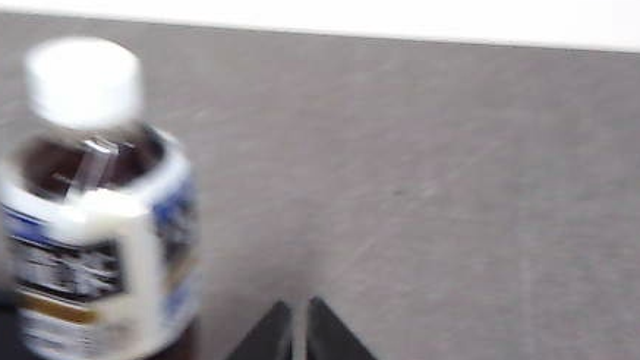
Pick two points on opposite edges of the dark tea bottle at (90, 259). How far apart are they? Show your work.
True span: about 6.2 cm
Endpoints: (13, 273), (196, 241)
Span in pixels = sqrt((196 - 13)^2 + (273 - 241)^2) = 186 px
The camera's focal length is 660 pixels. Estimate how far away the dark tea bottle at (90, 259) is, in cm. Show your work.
Depth = focal length * true span / span in pixels = 660 * 6.2 / 186 = 22.0 cm
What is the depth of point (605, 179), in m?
0.524
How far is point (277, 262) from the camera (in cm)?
42.6
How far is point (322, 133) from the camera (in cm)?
55.8
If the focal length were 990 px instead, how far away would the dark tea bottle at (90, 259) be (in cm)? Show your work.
Depth = focal length * true span / span in pixels = 990 * 6.2 / 186 = 33.0 cm
